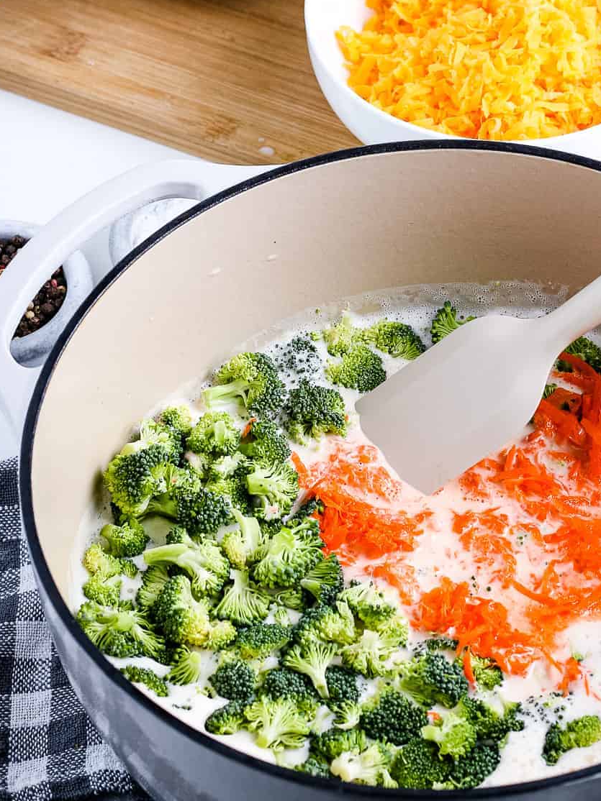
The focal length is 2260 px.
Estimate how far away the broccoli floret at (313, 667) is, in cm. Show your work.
Edge pixels: (284, 657), (328, 696)
Physical span ≈ 2.1 cm
Apparent span = √((328 − 284)² + (696 − 657)²) = 59 px
Distance from the camera = focal length × physical span / apparent span = 2260 × 2.1 / 59 = 80.4 cm
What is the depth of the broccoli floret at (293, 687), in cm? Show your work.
Edge pixels: (262, 683), (317, 704)
Physical span ≈ 2.1 cm
Apparent span = √((317 − 262)² + (704 − 683)²) = 59 px
Distance from the camera = focal length × physical span / apparent span = 2260 × 2.1 / 59 = 80.4 cm
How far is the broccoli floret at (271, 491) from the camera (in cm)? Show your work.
Edge pixels: (271, 464), (271, 520)
Physical span ≈ 2.1 cm
Apparent span = 520 − 464 = 56 px
Distance from the camera = focal length × physical span / apparent span = 2260 × 2.1 / 56 = 84.8 cm
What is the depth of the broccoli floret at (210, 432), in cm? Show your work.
Edge pixels: (187, 437), (241, 436)
Physical span ≈ 2.1 cm
Apparent span = √((241 − 187)² + (437 − 436)²) = 54 px
Distance from the camera = focal length × physical span / apparent span = 2260 × 2.1 / 54 = 87.9 cm
